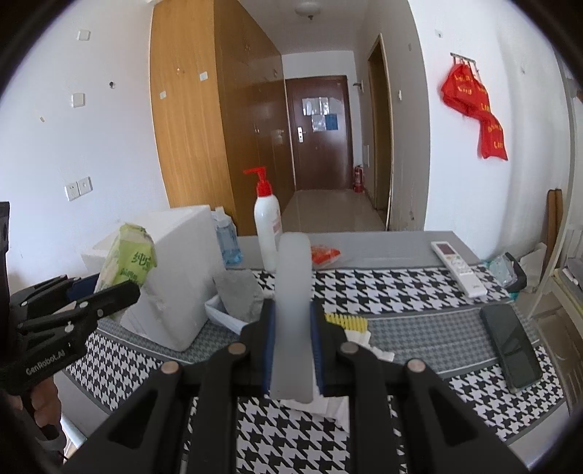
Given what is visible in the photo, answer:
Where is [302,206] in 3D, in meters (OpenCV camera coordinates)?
(0.142, -0.577, 3.097)

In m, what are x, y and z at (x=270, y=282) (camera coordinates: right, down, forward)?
(-0.040, 0.063, 0.415)

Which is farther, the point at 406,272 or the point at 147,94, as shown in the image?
the point at 147,94

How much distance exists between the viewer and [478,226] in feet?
3.78

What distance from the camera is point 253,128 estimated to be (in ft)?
5.84

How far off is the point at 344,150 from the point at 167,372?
390.4cm

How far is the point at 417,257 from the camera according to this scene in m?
0.43

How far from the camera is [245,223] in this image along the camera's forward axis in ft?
5.55

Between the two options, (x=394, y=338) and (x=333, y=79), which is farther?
(x=333, y=79)

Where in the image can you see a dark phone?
[512,350]

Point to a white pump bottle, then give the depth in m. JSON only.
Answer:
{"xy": [268, 233], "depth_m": 0.401}

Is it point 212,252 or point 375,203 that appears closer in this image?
point 212,252

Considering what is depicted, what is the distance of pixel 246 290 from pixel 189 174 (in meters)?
1.41

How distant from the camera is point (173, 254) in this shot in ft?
0.84

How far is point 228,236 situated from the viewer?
1.498 ft

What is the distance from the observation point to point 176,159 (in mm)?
1383

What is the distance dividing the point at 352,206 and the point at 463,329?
286.1 cm

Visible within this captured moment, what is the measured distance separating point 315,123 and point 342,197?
133.9cm

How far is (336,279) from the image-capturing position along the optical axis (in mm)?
399

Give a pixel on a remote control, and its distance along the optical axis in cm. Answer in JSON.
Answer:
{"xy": [459, 268], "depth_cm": 33.9}
